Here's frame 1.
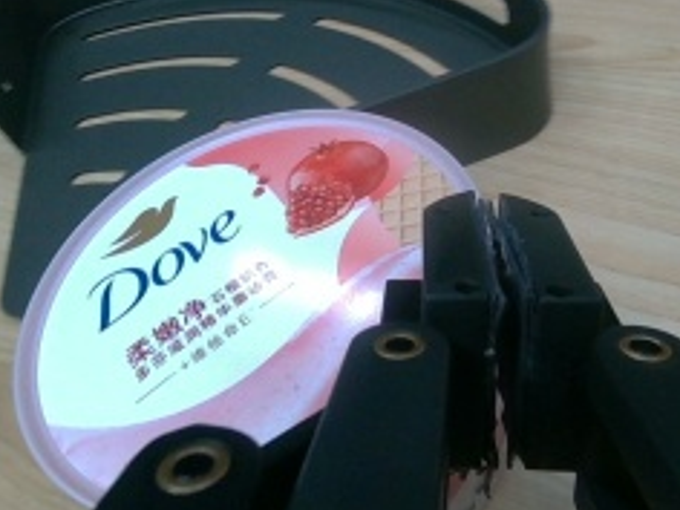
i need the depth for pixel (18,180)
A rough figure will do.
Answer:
30 centimeters.
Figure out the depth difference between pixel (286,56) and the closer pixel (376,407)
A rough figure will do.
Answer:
24 centimeters.
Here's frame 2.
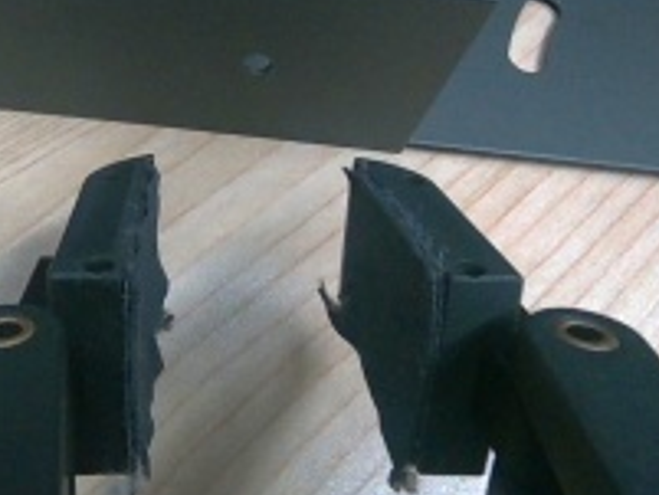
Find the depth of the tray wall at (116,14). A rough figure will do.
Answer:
10 centimeters.
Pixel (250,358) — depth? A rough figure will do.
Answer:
11 centimeters.
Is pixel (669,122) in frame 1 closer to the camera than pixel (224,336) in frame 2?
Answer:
Nope.
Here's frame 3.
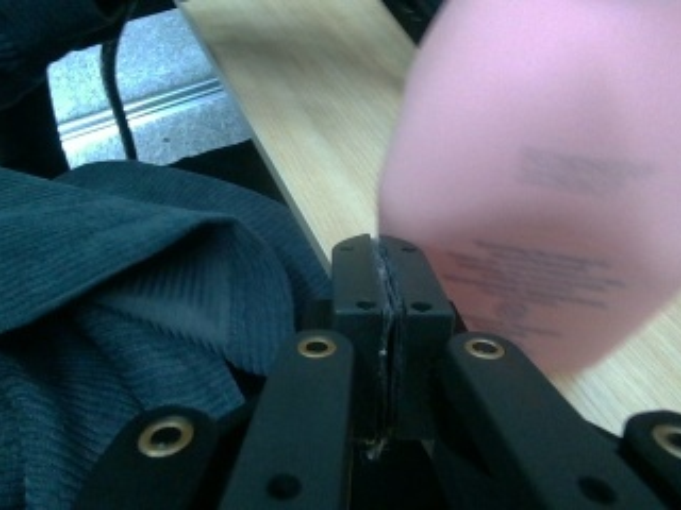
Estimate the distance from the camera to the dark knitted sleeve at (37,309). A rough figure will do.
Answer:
14 centimeters.
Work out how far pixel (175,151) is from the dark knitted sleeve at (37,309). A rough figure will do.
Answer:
104 centimeters.
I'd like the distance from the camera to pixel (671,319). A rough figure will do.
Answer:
15 centimeters.
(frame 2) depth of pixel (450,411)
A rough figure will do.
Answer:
8 centimeters.
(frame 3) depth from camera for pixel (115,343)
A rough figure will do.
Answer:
16 centimeters.
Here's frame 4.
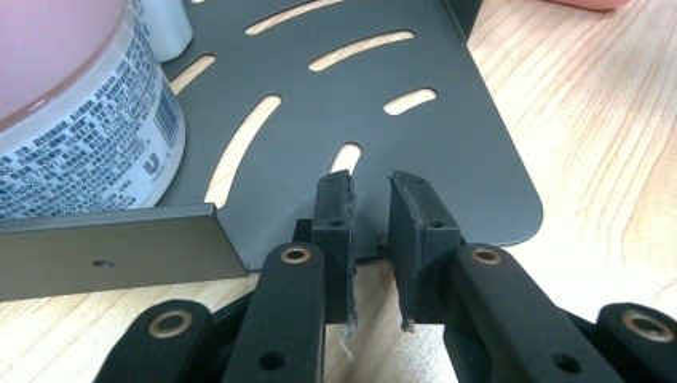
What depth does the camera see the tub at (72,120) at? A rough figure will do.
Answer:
8 centimeters.
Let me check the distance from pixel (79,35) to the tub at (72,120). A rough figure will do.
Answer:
2 centimeters.
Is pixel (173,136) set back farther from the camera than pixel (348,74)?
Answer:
Nope.
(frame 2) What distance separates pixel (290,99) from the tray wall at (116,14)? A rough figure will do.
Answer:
3 centimeters.
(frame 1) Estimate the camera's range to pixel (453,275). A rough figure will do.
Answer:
8 centimeters.
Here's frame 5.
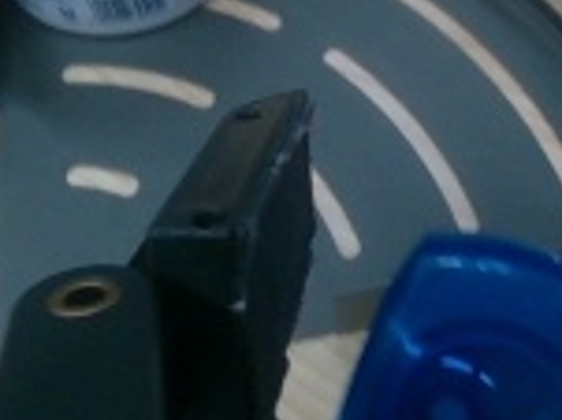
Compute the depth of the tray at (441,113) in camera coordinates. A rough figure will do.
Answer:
28 centimeters.
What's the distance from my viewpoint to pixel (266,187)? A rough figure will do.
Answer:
9 centimeters.
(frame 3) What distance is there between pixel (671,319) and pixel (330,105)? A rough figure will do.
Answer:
16 centimeters.
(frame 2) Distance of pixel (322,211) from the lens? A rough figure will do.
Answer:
13 centimeters.
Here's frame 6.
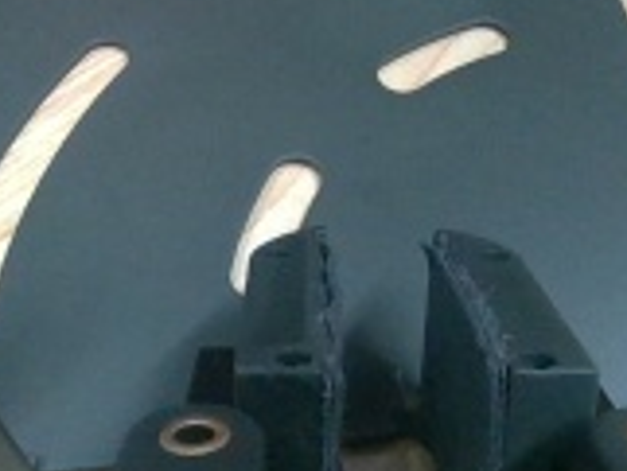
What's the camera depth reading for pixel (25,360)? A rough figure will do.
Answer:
11 centimeters.
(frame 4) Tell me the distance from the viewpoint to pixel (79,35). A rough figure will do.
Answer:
7 centimeters.
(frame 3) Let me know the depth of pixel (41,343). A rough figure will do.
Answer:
16 centimeters.
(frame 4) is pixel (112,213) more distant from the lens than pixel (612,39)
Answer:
Nope.
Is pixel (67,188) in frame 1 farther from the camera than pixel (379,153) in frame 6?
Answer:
Yep.
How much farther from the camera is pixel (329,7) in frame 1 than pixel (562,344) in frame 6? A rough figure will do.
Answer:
25 centimeters.
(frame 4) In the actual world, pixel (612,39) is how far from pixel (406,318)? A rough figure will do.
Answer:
19 centimeters.
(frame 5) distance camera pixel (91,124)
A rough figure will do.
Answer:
29 centimeters.
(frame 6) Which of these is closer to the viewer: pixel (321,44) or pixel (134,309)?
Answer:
Pixel (134,309).
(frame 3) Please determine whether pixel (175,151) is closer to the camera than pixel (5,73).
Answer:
Nope.
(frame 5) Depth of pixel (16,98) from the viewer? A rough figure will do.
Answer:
30 centimeters.
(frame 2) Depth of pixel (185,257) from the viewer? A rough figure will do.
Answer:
12 centimeters.
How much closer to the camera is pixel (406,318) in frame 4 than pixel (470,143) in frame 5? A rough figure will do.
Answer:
20 centimeters.
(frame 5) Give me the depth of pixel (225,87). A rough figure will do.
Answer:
29 centimeters.
